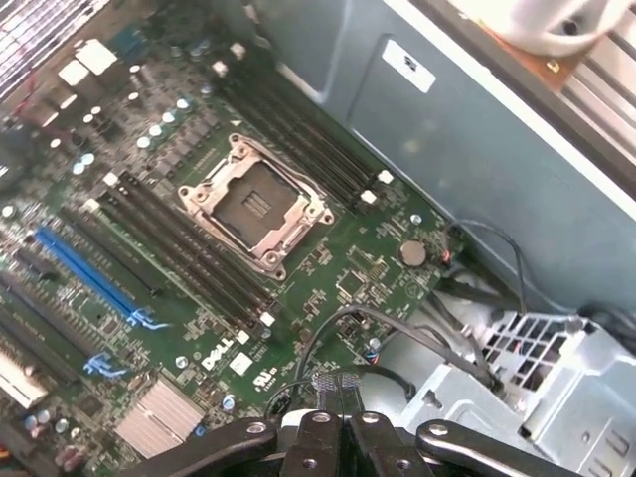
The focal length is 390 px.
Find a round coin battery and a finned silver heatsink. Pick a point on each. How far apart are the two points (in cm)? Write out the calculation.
Round coin battery: pixel (412, 251), depth ≈ 29.8 cm
Finned silver heatsink: pixel (159, 417), depth ≈ 26.3 cm
Difference across the image ≈ 21.2 cm
Depth difference = 29.8 − 26.3 = 3.5 cm
Straight-line distance = √(difference across the image² + depth difference²) = √(21.2² + 3.5²) = 21.5 cm
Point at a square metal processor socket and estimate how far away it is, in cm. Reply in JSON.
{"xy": [253, 204], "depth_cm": 29.3}
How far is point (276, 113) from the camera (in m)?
0.30
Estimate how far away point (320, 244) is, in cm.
29.7
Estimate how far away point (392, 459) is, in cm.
8.6
